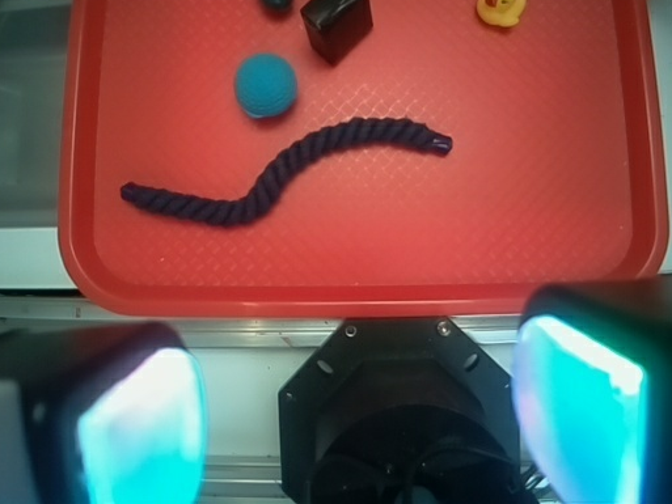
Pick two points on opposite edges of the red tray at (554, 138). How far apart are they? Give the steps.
True size ≈ 41.0 cm
Edges: (64, 102), (656, 102)
Size in pixels = 656 - 64 = 592 px
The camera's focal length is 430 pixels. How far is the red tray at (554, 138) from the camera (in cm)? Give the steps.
Depth = focal length * true size / size in pixels = 430 * 41.0 / 592 = 29.8 cm
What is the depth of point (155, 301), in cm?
27.6
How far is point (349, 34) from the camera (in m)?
0.28
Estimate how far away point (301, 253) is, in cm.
29.0
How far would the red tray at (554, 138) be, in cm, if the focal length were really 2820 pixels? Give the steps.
Depth = focal length * true size / size in pixels = 2820 * 41.0 / 592 = 195.3 cm
